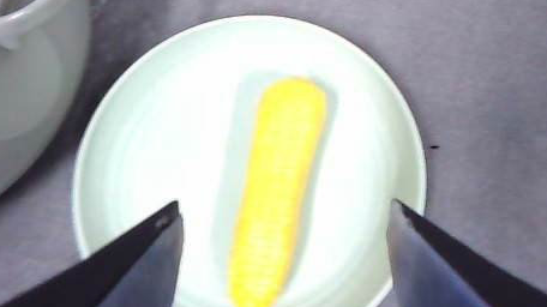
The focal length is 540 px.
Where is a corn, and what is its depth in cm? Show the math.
Location: (292, 106)
Opposite edges: (244, 192), (301, 203)
Size in pixels = √((301 − 244)² + (203 − 192)²) = 58 px
True size ≈ 3.1 cm
Depth = focal length × true size / size in pixels = 540 × 3.1 / 58 = 28.9 cm
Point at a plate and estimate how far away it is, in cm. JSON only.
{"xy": [166, 138], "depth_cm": 33.5}
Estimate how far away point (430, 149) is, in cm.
32.9
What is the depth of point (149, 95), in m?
0.335
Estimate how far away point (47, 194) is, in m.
0.332
